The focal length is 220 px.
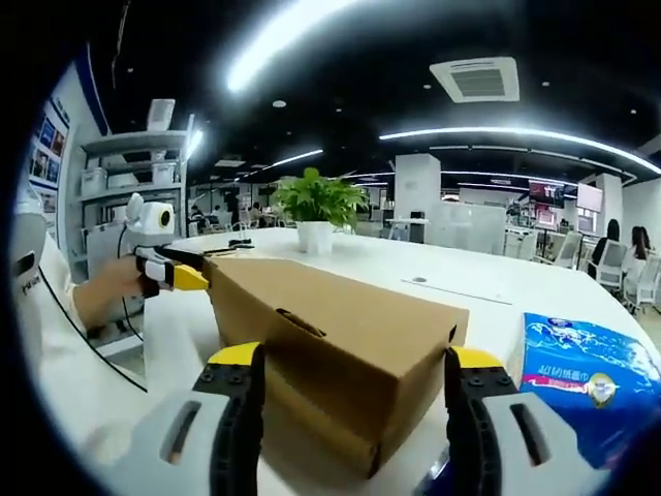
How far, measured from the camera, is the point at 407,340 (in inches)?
3.87

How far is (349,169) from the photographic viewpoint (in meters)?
5.25

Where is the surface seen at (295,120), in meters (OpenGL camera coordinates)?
(-0.919, 2.350, -3.313)

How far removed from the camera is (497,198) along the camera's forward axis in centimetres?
466.1

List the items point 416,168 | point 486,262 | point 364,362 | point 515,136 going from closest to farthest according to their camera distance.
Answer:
point 364,362 → point 486,262 → point 515,136 → point 416,168

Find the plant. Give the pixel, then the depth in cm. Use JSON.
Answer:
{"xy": [314, 212], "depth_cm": 79.3}

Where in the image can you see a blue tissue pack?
[583,377]

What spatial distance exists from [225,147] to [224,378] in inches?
213.13

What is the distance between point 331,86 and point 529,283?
118.86 inches

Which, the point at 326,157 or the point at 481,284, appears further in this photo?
the point at 326,157

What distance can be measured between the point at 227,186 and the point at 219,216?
0.94 metres

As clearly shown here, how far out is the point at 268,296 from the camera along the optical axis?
142mm

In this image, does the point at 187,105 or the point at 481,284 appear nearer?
the point at 481,284

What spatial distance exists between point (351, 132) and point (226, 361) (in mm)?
4568

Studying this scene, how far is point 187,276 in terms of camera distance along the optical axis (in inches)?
7.67

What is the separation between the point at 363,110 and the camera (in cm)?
295.6

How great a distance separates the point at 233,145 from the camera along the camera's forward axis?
13.145ft

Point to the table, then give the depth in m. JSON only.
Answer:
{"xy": [497, 295], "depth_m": 0.428}

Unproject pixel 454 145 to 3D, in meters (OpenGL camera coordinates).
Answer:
(2.504, 2.474, -4.179)

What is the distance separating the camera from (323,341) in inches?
3.69
